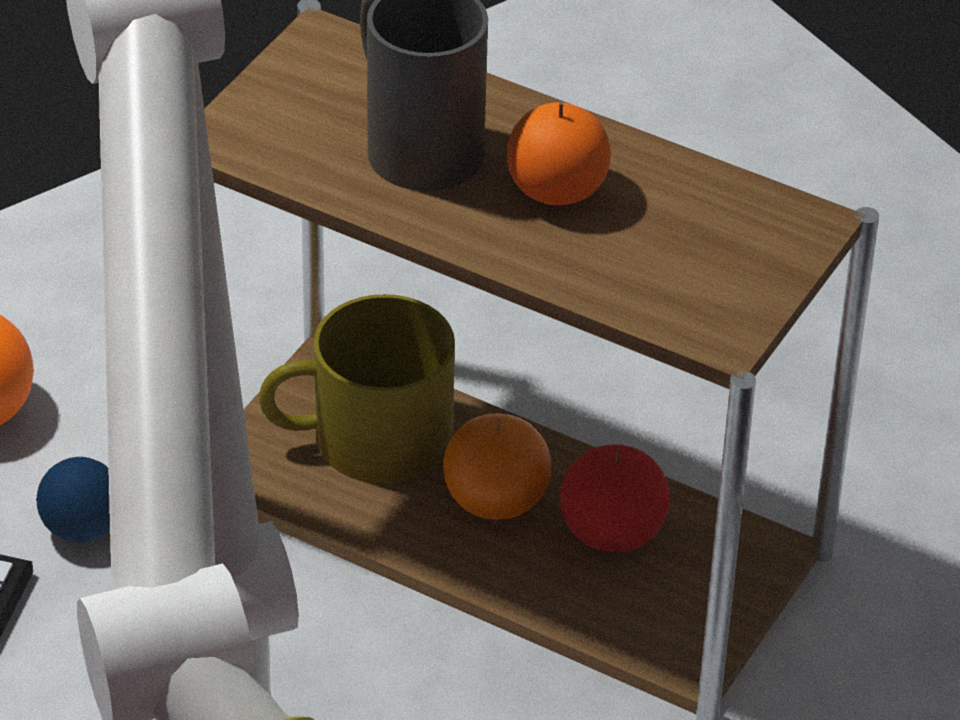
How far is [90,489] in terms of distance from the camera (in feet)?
6.94

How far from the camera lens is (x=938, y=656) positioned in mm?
2096

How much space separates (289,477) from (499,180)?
0.31 m

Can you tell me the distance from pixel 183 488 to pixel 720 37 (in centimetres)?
106.1

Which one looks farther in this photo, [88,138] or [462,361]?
[88,138]

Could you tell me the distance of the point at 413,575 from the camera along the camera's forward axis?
2121 mm

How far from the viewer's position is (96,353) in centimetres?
227.8

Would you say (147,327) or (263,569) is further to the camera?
(263,569)

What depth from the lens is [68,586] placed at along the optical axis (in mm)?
2123

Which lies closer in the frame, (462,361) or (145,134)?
(145,134)

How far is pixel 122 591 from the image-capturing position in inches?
61.12

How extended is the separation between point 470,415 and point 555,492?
3.51 inches

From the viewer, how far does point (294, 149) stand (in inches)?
78.38

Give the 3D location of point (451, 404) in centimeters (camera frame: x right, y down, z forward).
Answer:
(-1.8, 2.9, 217.7)

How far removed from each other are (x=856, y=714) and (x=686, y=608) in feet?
0.42

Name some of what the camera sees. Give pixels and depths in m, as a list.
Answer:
- mug [376, 416]: 2.137 m

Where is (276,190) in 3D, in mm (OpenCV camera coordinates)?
(-119, -99, 1963)

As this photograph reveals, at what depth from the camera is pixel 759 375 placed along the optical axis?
2277 millimetres
